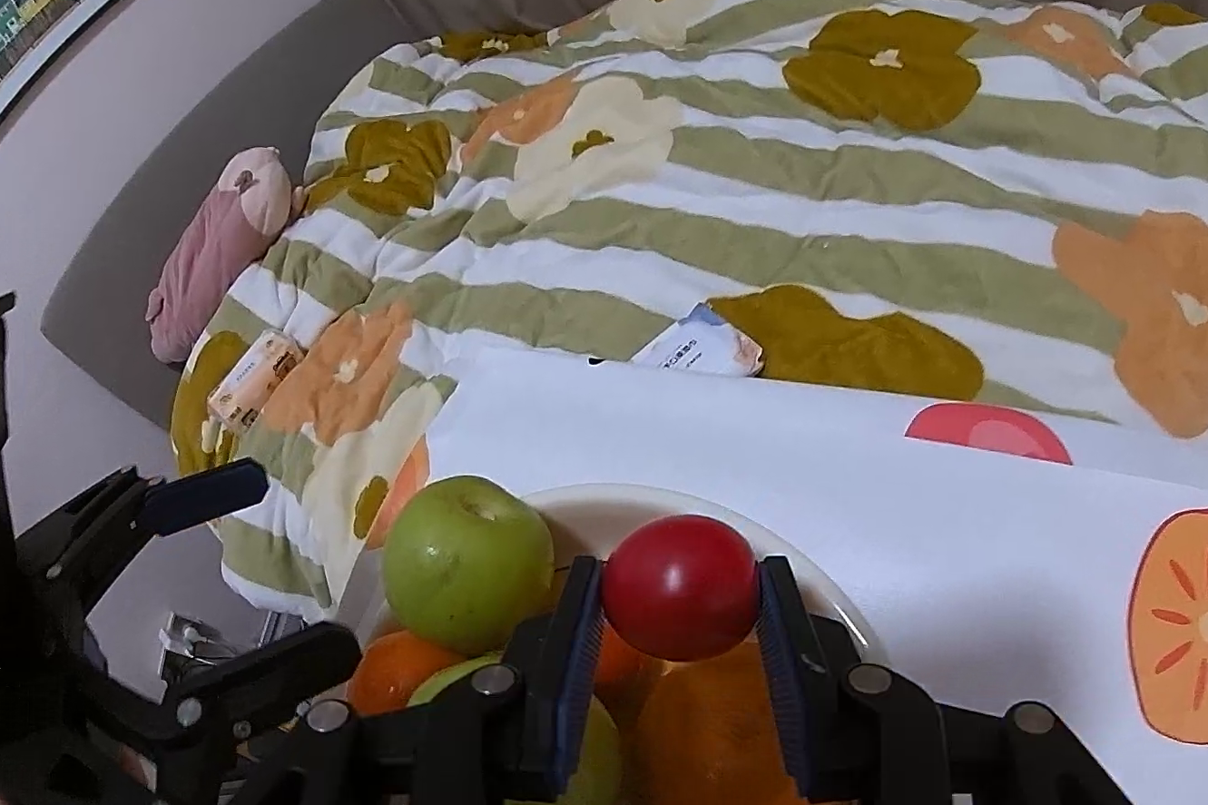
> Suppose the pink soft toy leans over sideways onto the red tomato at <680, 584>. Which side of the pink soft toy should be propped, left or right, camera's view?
Right.
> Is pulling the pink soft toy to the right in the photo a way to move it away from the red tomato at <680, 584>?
No.
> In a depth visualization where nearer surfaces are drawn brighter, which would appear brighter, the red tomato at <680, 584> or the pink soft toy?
The red tomato.
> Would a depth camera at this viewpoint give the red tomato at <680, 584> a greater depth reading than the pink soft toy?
No.
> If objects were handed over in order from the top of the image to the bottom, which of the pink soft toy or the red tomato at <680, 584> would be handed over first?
The pink soft toy.
